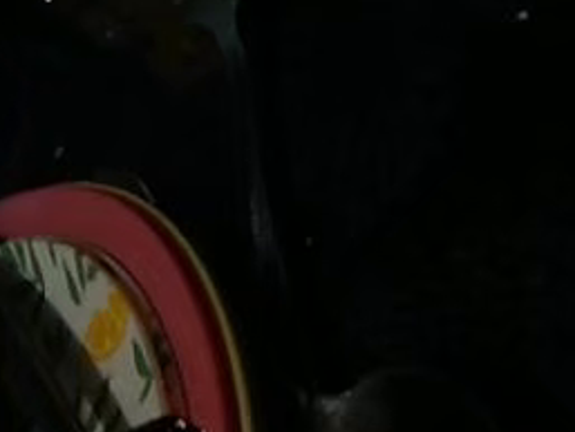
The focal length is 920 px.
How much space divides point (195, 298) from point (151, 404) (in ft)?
0.069

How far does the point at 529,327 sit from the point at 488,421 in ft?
0.056

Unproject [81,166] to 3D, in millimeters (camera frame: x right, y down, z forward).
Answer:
(-61, -15, 283)

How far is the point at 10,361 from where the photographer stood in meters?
0.204

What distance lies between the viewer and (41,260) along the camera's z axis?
0.220m

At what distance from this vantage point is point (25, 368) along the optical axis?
19.9cm

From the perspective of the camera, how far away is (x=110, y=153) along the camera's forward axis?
0.275 metres

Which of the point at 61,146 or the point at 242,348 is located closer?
the point at 242,348

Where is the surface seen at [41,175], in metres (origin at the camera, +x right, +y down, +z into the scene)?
(-0.077, -0.013, 0.302)

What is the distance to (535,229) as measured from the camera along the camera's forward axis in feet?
0.500

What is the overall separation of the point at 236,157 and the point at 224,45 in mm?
37

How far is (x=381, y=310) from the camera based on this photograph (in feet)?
0.553

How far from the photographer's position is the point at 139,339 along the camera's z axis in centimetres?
18.1

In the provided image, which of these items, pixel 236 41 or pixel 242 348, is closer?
pixel 242 348

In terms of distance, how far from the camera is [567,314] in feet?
0.459

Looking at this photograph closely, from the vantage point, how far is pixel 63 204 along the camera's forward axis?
8.79 inches

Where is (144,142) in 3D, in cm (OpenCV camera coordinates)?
(-3.9, -2.1, 26.3)

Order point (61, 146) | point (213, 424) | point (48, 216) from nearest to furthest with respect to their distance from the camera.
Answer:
point (213, 424)
point (48, 216)
point (61, 146)

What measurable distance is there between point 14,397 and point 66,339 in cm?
1.7

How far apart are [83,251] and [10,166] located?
126 mm

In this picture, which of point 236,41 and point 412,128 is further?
point 236,41

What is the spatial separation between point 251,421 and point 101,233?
0.227 feet

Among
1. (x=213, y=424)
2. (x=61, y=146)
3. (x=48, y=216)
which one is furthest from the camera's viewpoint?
(x=61, y=146)
